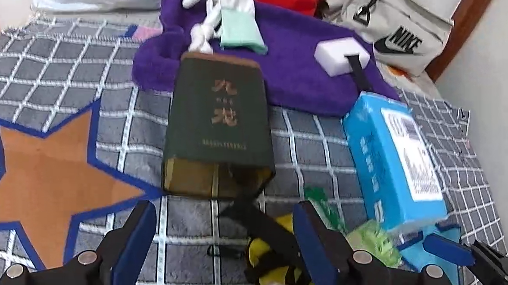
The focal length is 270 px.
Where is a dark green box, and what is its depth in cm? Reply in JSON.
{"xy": [218, 124], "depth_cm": 19.1}
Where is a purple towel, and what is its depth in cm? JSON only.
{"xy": [294, 63], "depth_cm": 36.7}
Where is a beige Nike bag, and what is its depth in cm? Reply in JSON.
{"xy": [388, 28], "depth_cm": 40.9}
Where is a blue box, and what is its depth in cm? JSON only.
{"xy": [394, 157], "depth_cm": 22.7}
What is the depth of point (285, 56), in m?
0.373
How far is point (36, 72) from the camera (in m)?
0.255
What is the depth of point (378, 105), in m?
0.267
